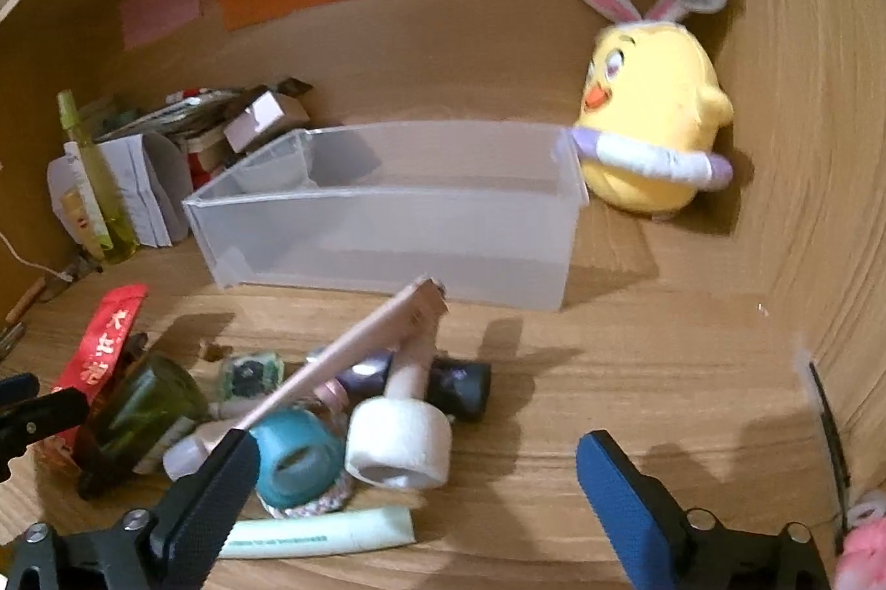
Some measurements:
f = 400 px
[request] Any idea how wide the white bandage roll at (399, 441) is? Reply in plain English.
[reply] Around 3.8 cm across.
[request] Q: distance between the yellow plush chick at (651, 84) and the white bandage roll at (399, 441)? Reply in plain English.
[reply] My estimate is 29.9 cm.
